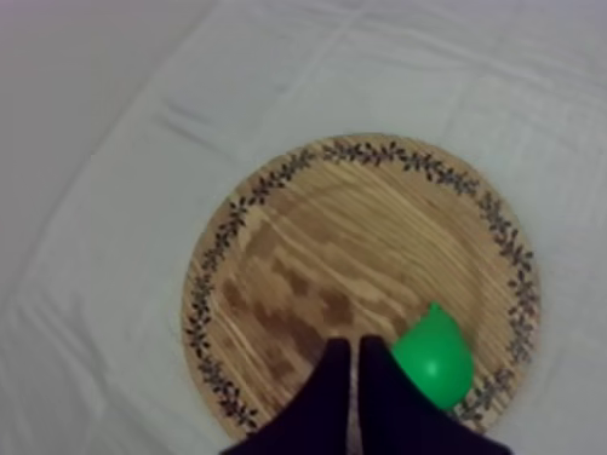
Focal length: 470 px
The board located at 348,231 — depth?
441 millimeters.
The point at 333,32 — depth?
544 millimeters.
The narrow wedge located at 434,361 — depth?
326 millimeters.
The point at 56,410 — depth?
478 millimeters.
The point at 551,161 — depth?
401 millimeters.
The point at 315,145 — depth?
484 millimeters.
